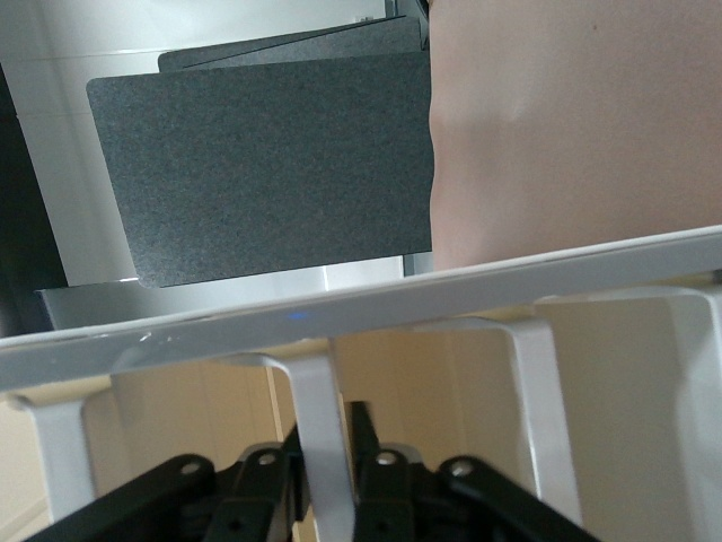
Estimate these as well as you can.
**Question:** Depth of pixel <495, 188> from the viewer, in cm?
**Answer:** 36 cm

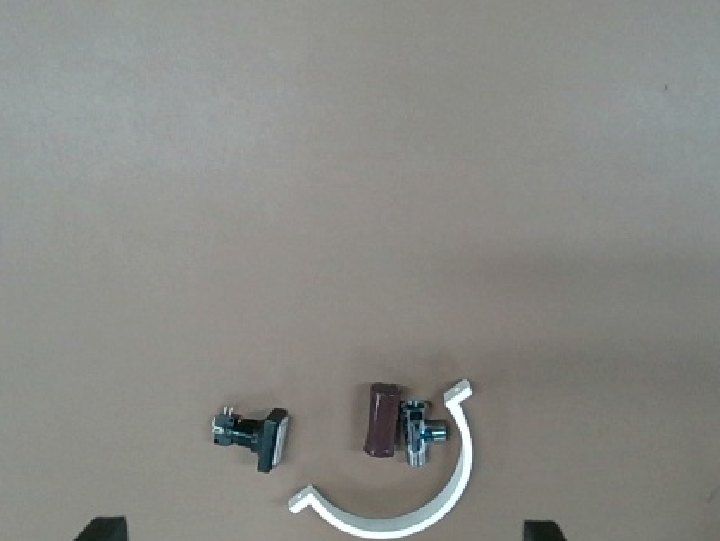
**Question:** Depth of pixel <429, 59> from the viewer, in cm?
**Answer:** 56 cm

